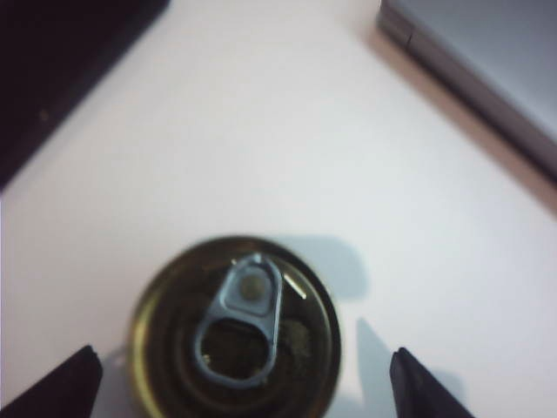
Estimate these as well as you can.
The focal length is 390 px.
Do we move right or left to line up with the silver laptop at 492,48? Right.
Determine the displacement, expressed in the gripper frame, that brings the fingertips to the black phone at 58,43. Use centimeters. 11.2 cm to the left, 4.6 cm up, 15.7 cm forward.
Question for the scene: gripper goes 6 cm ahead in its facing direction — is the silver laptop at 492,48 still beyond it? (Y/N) Y.
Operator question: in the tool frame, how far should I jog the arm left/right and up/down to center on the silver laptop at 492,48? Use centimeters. 10.1 cm to the right, 4.9 cm up.
